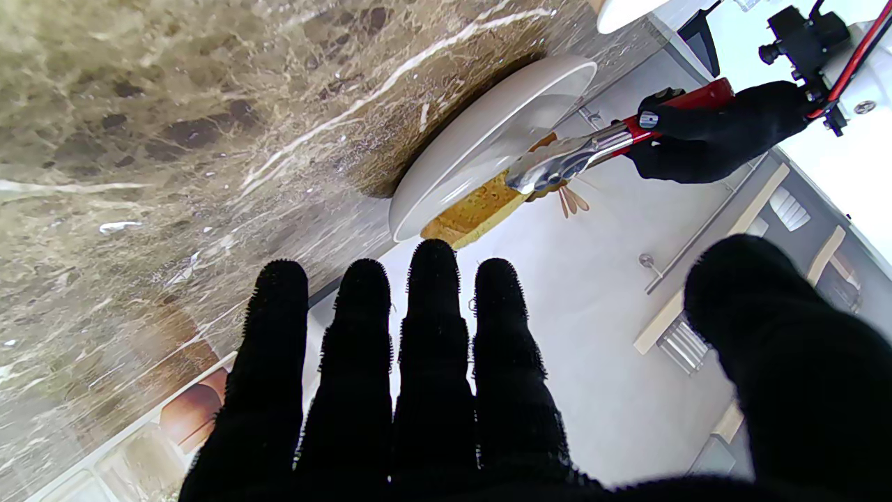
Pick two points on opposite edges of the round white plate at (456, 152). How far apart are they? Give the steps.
Physical span ~ 20.4 cm
Edge pixels: (388, 217), (585, 58)
Apparent span = sqrt((585 - 388)**2 + (217 - 58)**2) = 253 px
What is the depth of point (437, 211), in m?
0.454
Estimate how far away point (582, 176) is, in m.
0.844
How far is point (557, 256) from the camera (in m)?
0.765
